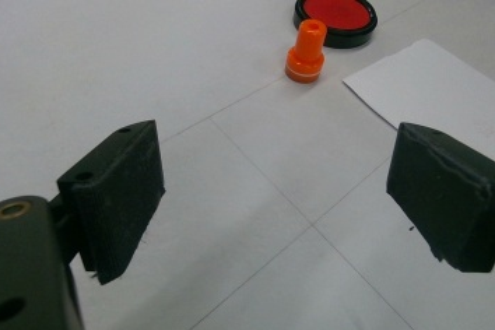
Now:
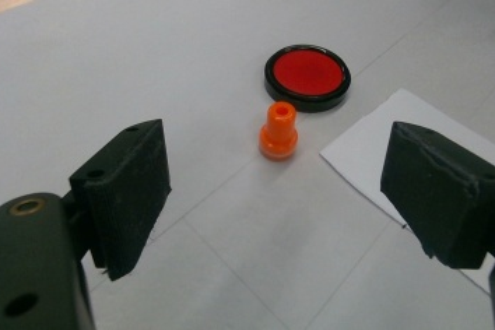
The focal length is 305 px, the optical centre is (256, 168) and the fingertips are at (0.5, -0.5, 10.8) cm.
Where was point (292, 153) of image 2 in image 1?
[317, 76]
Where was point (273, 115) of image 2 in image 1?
[304, 29]
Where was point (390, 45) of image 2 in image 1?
[416, 2]
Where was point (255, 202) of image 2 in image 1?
[278, 112]
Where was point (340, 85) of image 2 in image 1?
[366, 25]
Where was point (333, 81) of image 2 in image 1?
[359, 20]
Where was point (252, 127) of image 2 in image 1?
[279, 54]
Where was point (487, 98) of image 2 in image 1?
out of view
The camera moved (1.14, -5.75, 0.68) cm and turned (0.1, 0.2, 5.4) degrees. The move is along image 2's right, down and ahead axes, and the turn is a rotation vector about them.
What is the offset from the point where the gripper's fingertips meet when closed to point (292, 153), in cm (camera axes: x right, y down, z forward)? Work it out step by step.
Same point in image 1: (317, 76)
Lens distortion: small
Corrected for the turn = (317, 76) rotated by (-0.1, -0.2, -5.4) degrees = (307, 71)
Parallax in y = 71 - 153 = -82 px
Pixels from centre = 71 - 168 = -97 px
Depth = (focal length × move down - pixels from centre × move ahead) / parallax = (305 × (-5.75) - (-97) × 0.68) / (-82) = (-1753.75 - (-65.96)) / (-82) = -1687.79 / (-82) = 20.6 cm
Right of the camera = (x - centre x) × depth / focal length = (292 - 256) × 20.6 / 305 = 2.4 cm
Down from the camera = (y - centre y) × depth / focal length = (153 - 168) × 20.6 / 305 = -1.0 cm
Offset = (right, down, depth) - fingertips = (2.4, -1.0, 20.6) - (0.5, -0.5, 10.8) = (1.9, -0.5, 9.8) cm
If I closed now, would that point be between the fingertips? no
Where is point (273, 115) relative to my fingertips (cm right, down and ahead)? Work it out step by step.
Same point in image 1: (304, 29)
Lens distortion: small
Corrected for the turn = (304, 29) rotated by (-0.1, -0.2, -5.4) degrees = (290, 26)
Parallax in y = 26 - 115 = -89 px
Pixels from centre = 26 - 168 = -142 px
Depth = (focal length × move down - pixels from centre × move ahead) / parallax = (305 × (-5.75) - (-142) × 0.68) / (-89) = (-1753.75 - (-96.56)) / (-89) = -1657.19 / (-89) = 18.6 cm
Right of the camera = (x - centre x) × depth / focal length = (273 - 256) × 18.6 / 305 = 1.0 cm
Down from the camera = (y - centre y) × depth / focal length = (115 - 168) × 18.6 / 305 = -3.2 cm
Offset = (right, down, depth) - fingertips = (1.0, -3.2, 18.6) - (0.5, -0.5, 10.8) = (0.5, -2.7, 7.8) cm
If I closed now, would that point be between the fingertips? no
